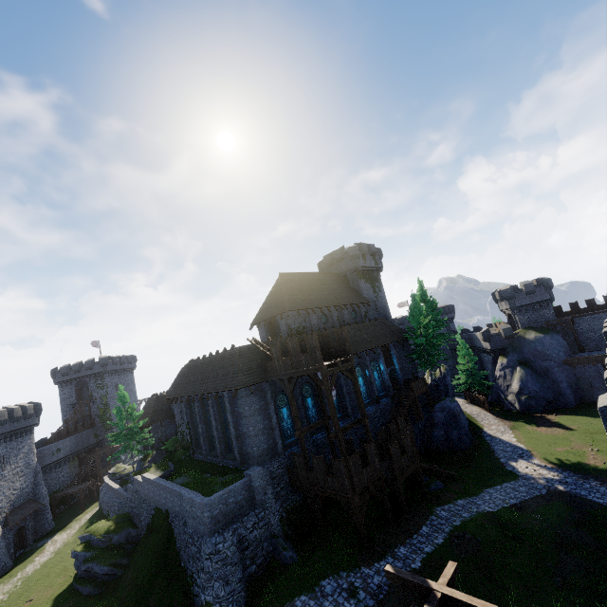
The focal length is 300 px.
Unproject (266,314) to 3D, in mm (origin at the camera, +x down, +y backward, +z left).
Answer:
(1265, -35188, 4343)

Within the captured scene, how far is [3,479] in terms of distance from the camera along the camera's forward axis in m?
36.1

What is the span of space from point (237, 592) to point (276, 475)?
6.63m

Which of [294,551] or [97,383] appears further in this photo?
[97,383]

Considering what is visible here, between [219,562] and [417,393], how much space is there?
24506 millimetres

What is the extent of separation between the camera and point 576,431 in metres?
33.2

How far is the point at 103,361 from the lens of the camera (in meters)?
61.1

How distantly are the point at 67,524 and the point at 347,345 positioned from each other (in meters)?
47.6

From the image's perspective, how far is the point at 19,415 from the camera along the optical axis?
39281 mm

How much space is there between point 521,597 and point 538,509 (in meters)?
8.53

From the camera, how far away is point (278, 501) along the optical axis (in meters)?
21.5

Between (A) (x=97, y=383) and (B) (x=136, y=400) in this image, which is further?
(B) (x=136, y=400)

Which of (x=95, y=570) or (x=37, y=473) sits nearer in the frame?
(x=95, y=570)

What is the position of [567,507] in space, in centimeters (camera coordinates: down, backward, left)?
(1473, -2188, -1904)

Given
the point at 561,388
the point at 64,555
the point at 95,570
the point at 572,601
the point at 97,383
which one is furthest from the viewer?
the point at 97,383

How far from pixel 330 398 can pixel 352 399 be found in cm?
1284

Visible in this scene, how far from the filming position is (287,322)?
32688mm

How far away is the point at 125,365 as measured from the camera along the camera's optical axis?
2667 inches

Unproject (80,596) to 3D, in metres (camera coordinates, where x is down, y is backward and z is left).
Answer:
(24.64, -25.56, 18.81)

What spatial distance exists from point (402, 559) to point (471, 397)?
119 feet

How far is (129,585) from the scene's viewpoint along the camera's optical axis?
74.1ft

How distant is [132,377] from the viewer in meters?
69.9

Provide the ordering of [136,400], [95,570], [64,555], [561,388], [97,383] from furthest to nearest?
[136,400], [97,383], [561,388], [64,555], [95,570]
